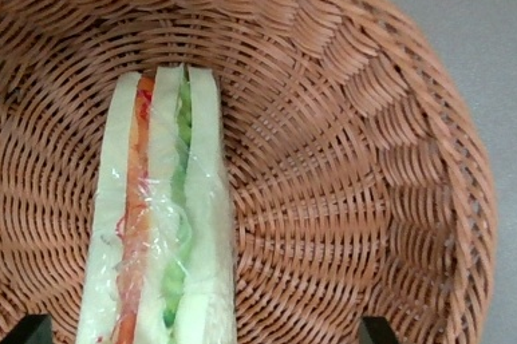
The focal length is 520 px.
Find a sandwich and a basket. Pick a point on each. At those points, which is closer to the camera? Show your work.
Sandwich: at (158, 257), depth ≈ 18.7 cm
Basket: at (379, 163), depth ≈ 25.7 cm
Depths: 18.7 < 25.7
Closer to the camera: sandwich
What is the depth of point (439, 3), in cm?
24.9
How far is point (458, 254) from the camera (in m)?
0.216
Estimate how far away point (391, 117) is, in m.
0.231
